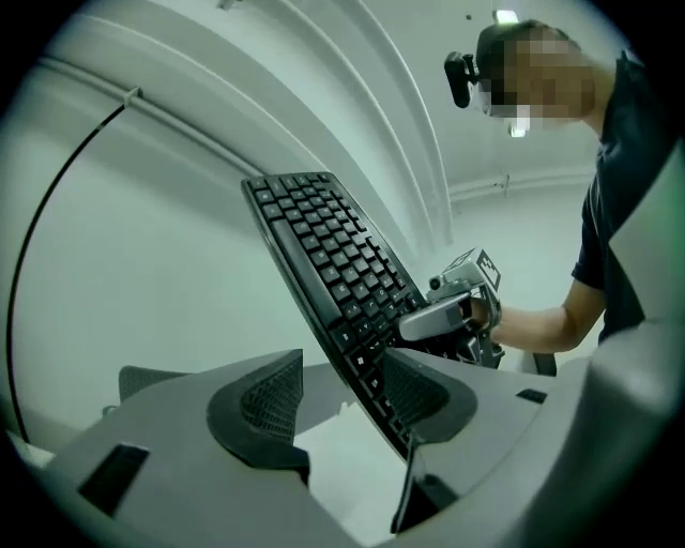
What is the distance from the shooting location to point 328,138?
615mm

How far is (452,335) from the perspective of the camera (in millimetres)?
164

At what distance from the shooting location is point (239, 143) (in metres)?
0.496

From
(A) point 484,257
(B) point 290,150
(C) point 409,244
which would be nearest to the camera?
(A) point 484,257

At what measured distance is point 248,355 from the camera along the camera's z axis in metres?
0.508

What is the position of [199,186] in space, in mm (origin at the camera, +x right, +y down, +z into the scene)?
(-510, -310, 429)

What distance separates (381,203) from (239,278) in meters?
0.947

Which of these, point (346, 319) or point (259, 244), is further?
point (259, 244)

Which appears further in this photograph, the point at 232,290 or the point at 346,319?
the point at 232,290

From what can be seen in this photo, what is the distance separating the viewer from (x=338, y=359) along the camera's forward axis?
0.412ft

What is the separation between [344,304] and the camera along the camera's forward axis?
0.479ft

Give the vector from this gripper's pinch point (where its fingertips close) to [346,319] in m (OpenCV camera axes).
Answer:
(-0.004, -0.012, 0.030)

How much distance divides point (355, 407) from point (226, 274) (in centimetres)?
78.6

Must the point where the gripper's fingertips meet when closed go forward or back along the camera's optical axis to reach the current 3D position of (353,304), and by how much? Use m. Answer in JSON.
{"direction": "forward", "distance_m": 0.039}

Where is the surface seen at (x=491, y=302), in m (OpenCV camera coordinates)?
(0.190, 0.037, 0.160)

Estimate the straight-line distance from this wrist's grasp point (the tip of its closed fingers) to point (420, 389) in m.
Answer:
0.060

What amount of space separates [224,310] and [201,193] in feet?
1.405

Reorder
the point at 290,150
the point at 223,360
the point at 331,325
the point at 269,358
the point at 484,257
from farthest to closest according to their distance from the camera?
the point at 290,150
the point at 223,360
the point at 484,257
the point at 331,325
the point at 269,358

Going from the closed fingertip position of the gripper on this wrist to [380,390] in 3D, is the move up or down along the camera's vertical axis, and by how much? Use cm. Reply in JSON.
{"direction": "down", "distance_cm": 5.1}

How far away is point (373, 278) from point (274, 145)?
721 millimetres

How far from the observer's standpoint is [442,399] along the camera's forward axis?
4.3cm

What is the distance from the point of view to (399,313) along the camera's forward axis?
0.529 ft

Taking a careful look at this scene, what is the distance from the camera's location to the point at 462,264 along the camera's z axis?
183 mm

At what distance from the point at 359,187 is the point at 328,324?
934 mm

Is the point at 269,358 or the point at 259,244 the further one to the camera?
the point at 259,244

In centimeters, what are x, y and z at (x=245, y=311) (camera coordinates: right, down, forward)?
(-35.3, 14.4, 53.6)

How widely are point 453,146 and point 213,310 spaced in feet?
8.190
